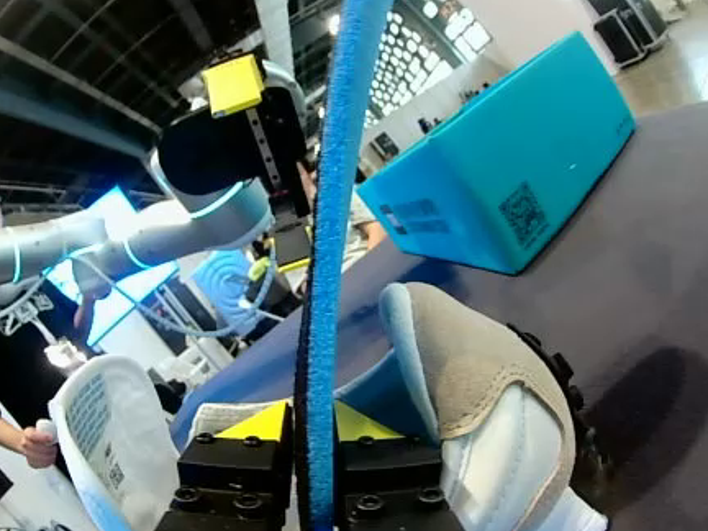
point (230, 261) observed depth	300.1 cm
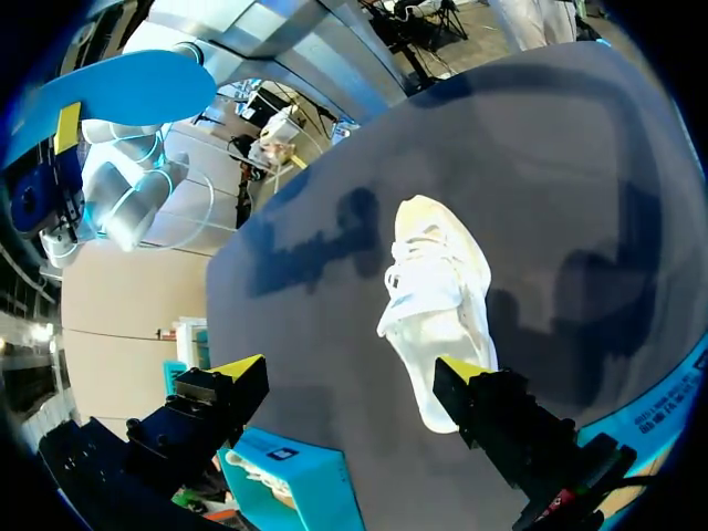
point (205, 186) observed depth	201.1 cm
